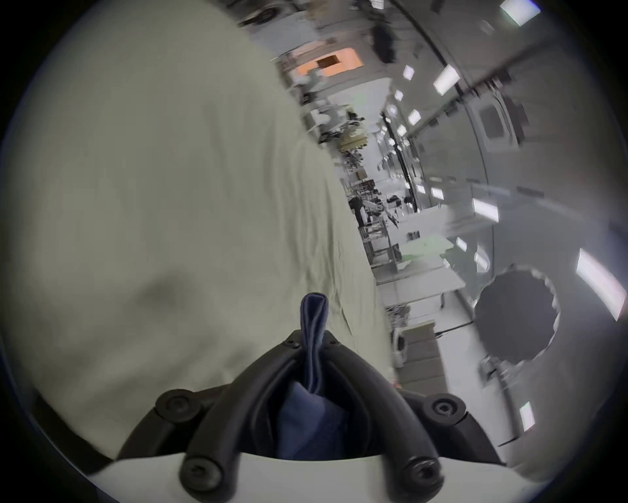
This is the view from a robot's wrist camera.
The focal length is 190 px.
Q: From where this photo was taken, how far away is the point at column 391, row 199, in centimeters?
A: Close to 389.7 cm.
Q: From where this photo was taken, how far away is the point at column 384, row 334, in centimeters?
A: Close to 94.1 cm.
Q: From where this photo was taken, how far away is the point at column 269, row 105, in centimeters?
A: Close to 32.7 cm.
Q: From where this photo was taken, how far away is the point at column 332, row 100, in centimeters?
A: Close to 528.3 cm.
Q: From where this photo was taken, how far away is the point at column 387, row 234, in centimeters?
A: Close to 419.0 cm.
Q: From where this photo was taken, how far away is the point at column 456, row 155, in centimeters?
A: Close to 525.6 cm.
